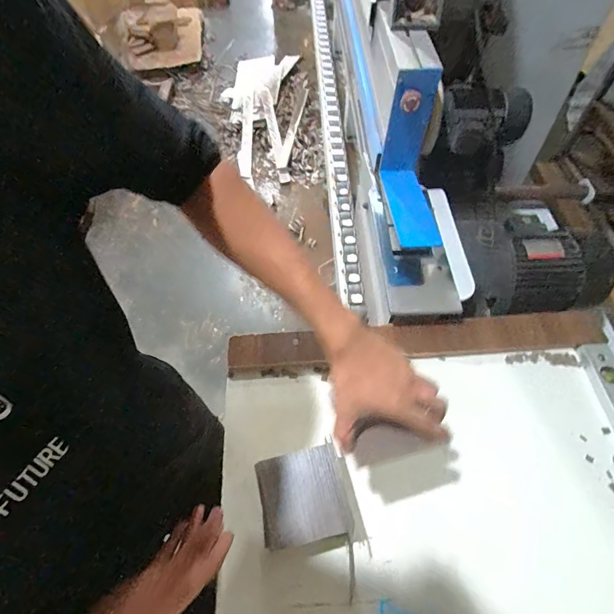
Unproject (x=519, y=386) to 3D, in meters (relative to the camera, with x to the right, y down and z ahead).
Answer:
(0.388, 0.145, 0.660)

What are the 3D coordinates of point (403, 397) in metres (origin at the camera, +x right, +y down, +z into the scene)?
(0.113, 0.105, 0.423)

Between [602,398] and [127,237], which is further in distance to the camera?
[127,237]

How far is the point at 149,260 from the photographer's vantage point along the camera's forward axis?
189.3 cm

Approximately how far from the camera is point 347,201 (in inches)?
32.26

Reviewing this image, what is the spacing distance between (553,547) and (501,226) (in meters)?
0.67

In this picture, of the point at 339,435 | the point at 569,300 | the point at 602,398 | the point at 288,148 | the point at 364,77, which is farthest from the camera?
the point at 288,148

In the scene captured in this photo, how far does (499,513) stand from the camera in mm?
564

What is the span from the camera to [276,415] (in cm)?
63.6

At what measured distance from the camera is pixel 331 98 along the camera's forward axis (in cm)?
108.7

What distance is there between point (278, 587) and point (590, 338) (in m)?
0.68

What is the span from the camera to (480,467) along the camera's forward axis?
23.66 inches

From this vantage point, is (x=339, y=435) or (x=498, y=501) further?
(x=498, y=501)

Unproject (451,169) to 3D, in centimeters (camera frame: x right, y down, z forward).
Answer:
(38.1, -36.3, 95.6)

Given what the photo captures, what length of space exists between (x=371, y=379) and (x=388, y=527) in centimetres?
28.9

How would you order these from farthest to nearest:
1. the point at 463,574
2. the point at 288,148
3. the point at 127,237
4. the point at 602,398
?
the point at 288,148 > the point at 127,237 > the point at 602,398 > the point at 463,574

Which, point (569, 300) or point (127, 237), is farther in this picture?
point (127, 237)

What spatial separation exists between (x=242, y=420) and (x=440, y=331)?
40.7cm

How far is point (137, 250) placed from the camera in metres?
1.92

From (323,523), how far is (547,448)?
40.6 centimetres

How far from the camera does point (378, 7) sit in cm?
79.8

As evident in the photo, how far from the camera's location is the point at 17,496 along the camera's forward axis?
9.99 inches

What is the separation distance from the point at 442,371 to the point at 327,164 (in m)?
0.56
